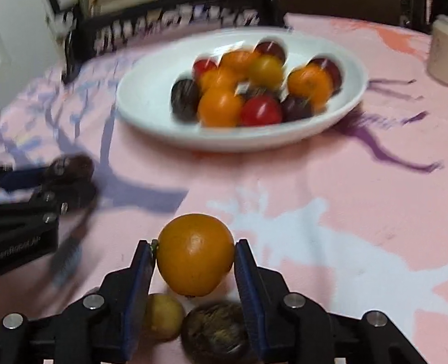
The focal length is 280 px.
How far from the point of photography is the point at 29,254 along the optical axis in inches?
4.14

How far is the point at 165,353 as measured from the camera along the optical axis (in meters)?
0.12

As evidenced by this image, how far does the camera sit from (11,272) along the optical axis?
0.16m

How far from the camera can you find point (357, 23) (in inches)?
18.08

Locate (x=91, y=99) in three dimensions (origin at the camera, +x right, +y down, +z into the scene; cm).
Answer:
(-17.4, -11.0, 33.3)

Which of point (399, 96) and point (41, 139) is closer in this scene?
point (399, 96)

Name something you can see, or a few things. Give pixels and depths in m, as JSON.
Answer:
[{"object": "orange", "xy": [196, 254], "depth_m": 0.112}]

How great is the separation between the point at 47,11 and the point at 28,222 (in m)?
1.46

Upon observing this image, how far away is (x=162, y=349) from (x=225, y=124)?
0.16m

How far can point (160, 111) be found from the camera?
26.9 centimetres

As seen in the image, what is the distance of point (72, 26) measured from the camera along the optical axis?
39.0 cm

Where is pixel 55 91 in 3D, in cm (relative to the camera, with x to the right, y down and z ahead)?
(-27.8, -15.2, 39.2)

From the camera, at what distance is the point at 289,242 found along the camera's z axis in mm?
163

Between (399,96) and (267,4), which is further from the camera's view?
(267,4)

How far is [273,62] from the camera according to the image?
9.95 inches

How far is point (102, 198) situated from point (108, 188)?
11 mm

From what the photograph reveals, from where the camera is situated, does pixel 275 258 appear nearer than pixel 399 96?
Yes

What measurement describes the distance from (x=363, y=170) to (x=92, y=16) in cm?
47.9
